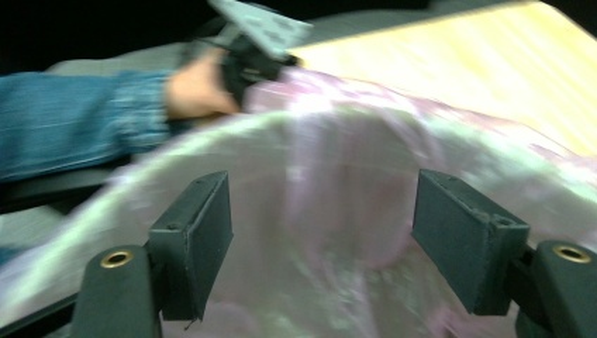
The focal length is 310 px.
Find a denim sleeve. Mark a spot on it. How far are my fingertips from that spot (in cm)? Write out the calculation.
Where the fingertips would meet: at (322, 186), depth ≈ 11.2 cm
Denim sleeve: at (79, 120), depth ≈ 32.8 cm
Forward = object depth - fingertip depth = 32.8 - 11.2 = 21.6 cm
Right of the fingertips ≈ -24.5 cm
Down from the fingertips ≈ -5.9 cm
Straight-line distance = sqrt(forward^2 + right^2 + down^2) = sqrt(21.6^2 + (-24.5)^2 + (-5.9)^2) = 33.2 cm
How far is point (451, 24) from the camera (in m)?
0.492
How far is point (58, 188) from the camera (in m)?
0.343
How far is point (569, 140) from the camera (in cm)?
35.2
